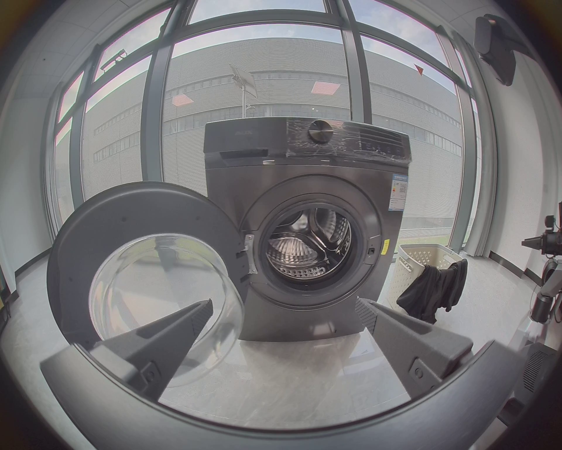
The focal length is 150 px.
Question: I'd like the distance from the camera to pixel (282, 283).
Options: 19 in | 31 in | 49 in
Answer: 19 in

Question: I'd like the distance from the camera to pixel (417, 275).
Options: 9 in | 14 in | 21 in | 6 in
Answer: 21 in

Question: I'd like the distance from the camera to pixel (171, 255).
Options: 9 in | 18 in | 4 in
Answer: 9 in

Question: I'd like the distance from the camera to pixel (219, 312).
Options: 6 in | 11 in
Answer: 11 in

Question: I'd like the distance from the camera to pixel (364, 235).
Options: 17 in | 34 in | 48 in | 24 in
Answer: 17 in

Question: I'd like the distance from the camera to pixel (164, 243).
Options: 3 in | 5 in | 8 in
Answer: 8 in

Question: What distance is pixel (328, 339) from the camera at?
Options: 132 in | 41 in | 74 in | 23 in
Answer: 23 in

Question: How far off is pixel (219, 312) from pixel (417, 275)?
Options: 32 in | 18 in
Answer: 32 in

